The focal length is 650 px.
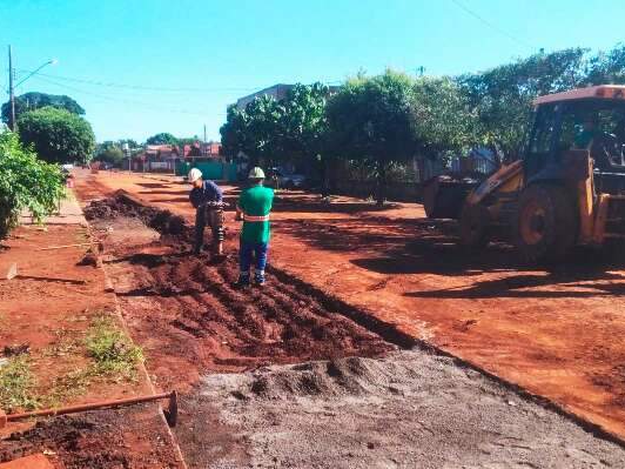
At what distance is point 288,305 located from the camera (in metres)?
8.76

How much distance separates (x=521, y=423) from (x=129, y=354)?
11.2ft

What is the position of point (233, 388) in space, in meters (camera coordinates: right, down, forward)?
(-0.65, 1.26, 5.37)

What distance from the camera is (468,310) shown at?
802cm

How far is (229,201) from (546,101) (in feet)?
69.7

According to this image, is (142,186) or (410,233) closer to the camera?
(410,233)

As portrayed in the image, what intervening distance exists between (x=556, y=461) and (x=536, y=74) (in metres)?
17.4

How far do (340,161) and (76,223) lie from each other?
2234 cm

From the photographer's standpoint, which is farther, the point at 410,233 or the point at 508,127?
the point at 508,127

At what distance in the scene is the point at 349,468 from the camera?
3.90 m

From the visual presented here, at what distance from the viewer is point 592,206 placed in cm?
1027

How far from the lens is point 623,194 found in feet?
35.1

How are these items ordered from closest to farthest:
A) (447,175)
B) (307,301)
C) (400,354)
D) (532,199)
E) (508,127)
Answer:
(400,354)
(307,301)
(532,199)
(447,175)
(508,127)

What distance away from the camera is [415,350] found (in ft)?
21.2

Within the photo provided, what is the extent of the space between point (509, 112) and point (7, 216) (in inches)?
571

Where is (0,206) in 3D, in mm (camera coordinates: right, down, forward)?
(-6233, -564, 13221)

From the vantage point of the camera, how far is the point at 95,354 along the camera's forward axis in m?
5.95

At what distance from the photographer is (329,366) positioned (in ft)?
18.9

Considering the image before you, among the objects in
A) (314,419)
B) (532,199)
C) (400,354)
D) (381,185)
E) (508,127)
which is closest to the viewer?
(314,419)

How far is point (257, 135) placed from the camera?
1625 inches

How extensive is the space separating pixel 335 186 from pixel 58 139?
59.5 ft

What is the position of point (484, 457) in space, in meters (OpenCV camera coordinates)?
(1.07, 1.39, 4.04)

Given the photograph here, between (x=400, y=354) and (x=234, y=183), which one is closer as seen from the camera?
(x=400, y=354)
